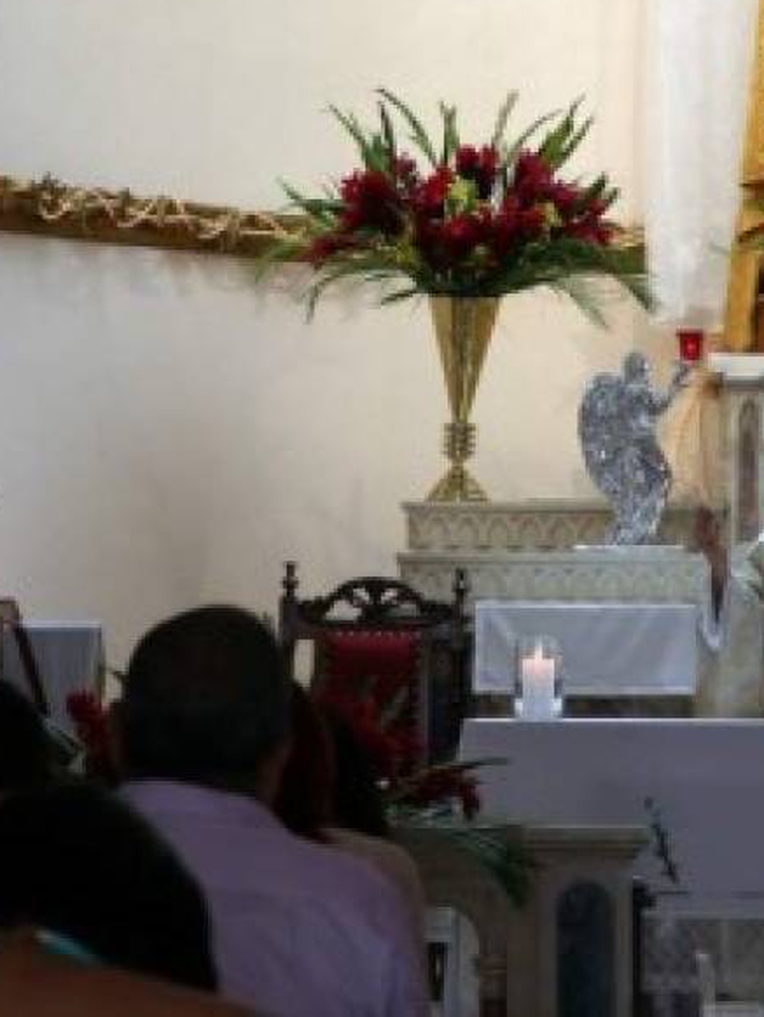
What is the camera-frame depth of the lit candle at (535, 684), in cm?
997.7
